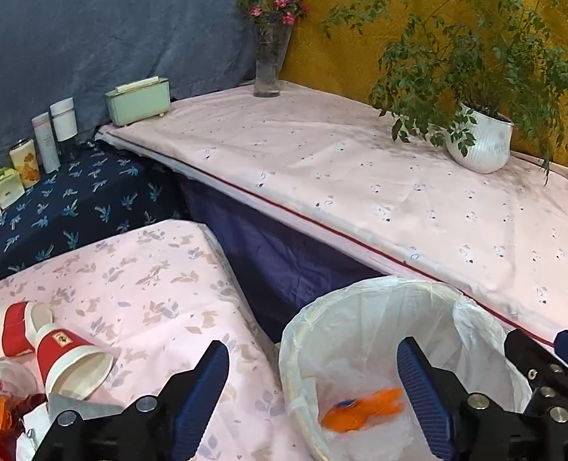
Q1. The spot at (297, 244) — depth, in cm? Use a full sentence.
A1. In this image, the depth of the spot at (297, 244) is roughly 67.2 cm.

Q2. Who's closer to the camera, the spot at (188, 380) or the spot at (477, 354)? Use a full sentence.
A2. In the comparison between the spot at (188, 380) and the spot at (477, 354), the closer to the camera is the spot at (188, 380).

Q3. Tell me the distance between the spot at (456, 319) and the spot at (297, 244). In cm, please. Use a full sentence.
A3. The vector from the spot at (456, 319) to the spot at (297, 244) has a length of 42.0 cm.

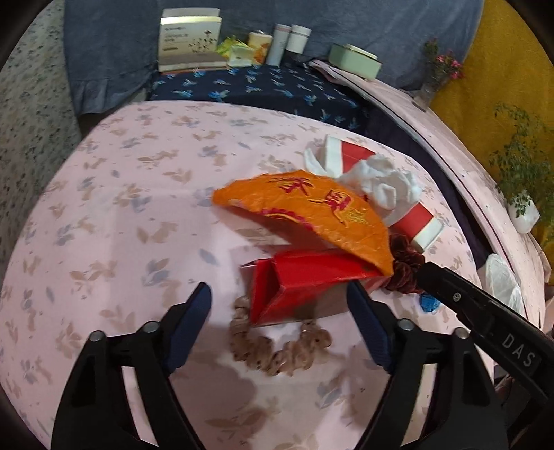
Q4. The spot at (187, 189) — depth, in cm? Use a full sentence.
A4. In this image, the depth of the spot at (187, 189) is roughly 19.6 cm.

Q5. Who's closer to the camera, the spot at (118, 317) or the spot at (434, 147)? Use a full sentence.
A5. In the comparison between the spot at (118, 317) and the spot at (434, 147), the closer to the camera is the spot at (118, 317).

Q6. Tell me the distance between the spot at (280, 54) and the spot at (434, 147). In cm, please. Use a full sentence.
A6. The vector from the spot at (280, 54) to the spot at (434, 147) has a length of 65.6 cm.

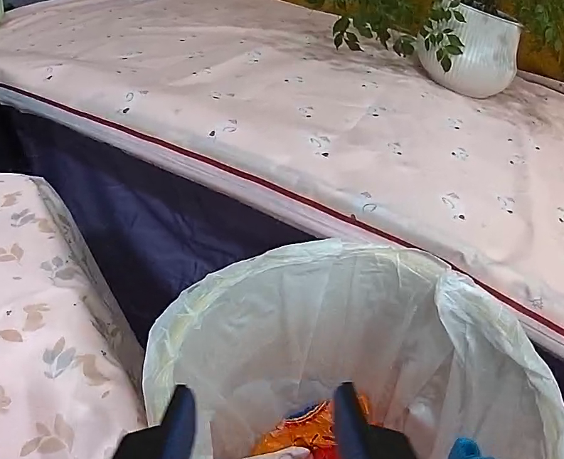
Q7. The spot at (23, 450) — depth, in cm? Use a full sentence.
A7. In this image, the depth of the spot at (23, 450) is roughly 17.8 cm.

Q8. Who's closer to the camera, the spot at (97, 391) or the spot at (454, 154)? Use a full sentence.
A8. In the comparison between the spot at (97, 391) and the spot at (454, 154), the closer to the camera is the spot at (97, 391).

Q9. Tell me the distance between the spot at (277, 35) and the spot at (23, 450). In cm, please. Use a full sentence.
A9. The vector from the spot at (277, 35) to the spot at (23, 450) has a length of 67.1 cm.

